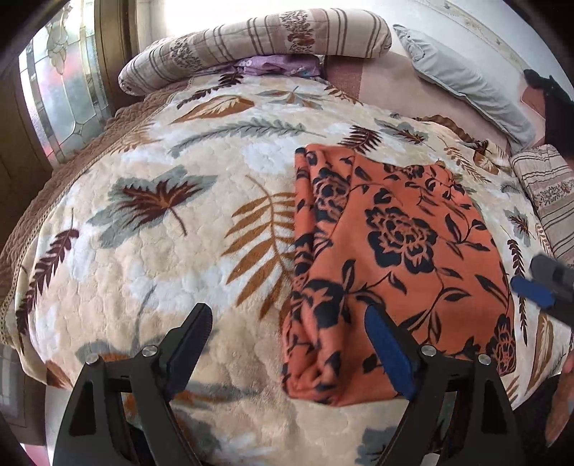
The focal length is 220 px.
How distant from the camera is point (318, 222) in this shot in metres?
0.156

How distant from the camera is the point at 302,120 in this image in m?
0.356

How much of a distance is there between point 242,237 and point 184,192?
3.72 inches

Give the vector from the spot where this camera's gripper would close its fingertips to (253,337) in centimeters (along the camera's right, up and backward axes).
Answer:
(-2.3, -3.0, -1.5)

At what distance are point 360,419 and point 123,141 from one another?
1.700 feet

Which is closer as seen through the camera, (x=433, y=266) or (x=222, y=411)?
(x=222, y=411)

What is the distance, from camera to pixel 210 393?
0.121 metres

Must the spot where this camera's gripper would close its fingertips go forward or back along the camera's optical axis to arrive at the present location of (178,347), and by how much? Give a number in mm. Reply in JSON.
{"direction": "back", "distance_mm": 59}

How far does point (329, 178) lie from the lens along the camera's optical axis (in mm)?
181

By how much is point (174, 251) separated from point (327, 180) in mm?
147

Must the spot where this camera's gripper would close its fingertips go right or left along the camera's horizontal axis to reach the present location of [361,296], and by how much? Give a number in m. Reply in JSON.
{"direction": "right", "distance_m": 0.047}

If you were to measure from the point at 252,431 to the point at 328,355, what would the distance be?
0.296ft

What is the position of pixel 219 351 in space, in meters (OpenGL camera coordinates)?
(-0.047, -0.074, -0.137)

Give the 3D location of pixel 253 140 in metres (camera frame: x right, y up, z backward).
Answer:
(-0.049, 0.158, -0.300)

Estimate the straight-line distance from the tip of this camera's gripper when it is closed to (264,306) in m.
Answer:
0.034

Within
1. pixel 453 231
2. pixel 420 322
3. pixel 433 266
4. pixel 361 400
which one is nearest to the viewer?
pixel 361 400

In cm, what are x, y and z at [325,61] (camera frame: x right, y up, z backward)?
(11.8, 55.7, -48.3)

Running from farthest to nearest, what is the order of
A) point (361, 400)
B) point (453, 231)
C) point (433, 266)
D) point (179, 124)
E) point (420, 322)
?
1. point (179, 124)
2. point (453, 231)
3. point (433, 266)
4. point (420, 322)
5. point (361, 400)

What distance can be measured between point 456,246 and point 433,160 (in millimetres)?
284

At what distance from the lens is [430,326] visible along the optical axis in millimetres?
120

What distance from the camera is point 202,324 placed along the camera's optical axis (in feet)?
0.314

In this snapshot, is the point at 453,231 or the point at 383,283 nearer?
the point at 383,283

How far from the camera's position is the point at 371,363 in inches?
4.22

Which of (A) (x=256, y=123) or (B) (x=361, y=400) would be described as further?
(A) (x=256, y=123)

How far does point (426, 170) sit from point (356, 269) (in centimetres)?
20.3

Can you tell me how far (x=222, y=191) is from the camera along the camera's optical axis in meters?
0.229

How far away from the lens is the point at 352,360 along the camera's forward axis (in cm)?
10.8
